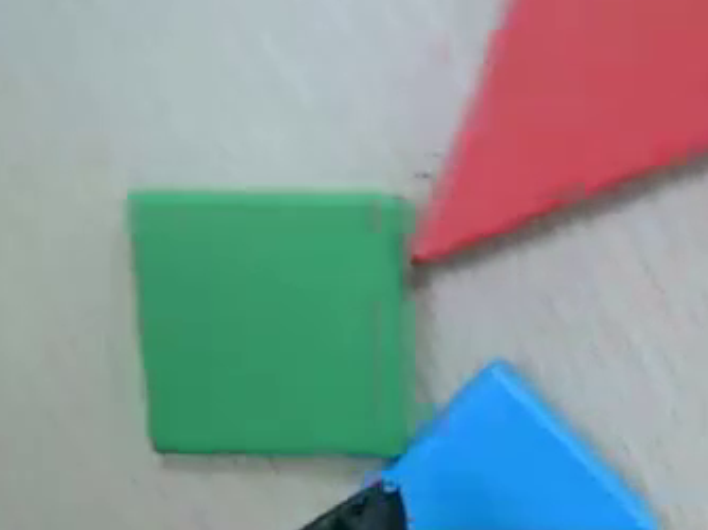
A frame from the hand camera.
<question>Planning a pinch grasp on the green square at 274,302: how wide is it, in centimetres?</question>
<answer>3.8 cm</answer>
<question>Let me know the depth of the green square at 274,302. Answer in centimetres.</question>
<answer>13.4 cm</answer>
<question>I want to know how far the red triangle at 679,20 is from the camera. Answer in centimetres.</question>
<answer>12.7 cm</answer>
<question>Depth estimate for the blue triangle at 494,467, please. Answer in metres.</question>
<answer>0.138 m</answer>
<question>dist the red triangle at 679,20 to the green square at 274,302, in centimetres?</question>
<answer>6.6 cm</answer>
